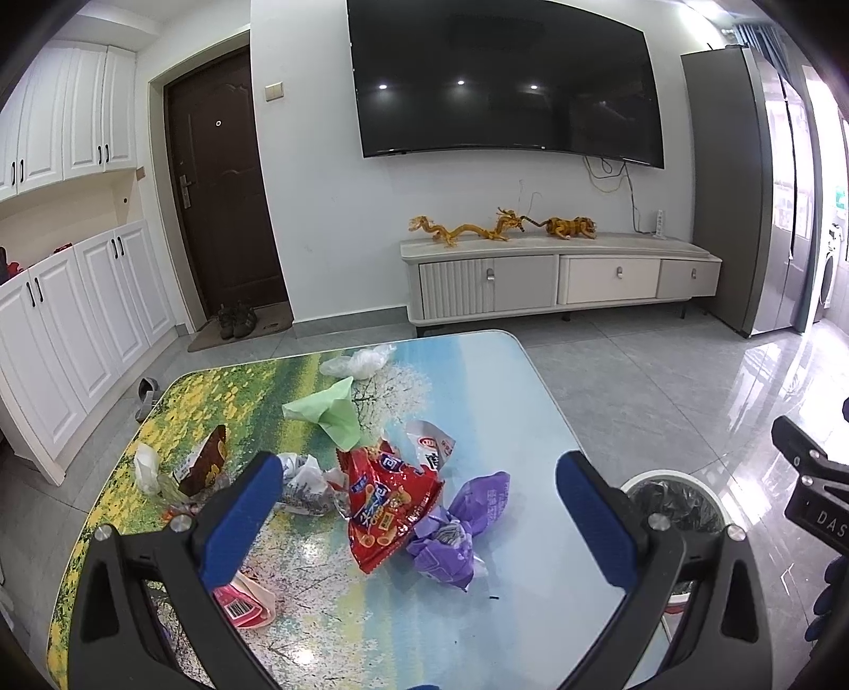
> If this photo were cut into a left photo and a right photo, which one, left or right, would the brown packet at (x=204, y=462) mostly be missing from?
Right
> Is it wrong to say that the white-and-red wrapper at (x=433, y=443) sits left of the brown packet at (x=204, y=462) from the camera's point of view?
Yes
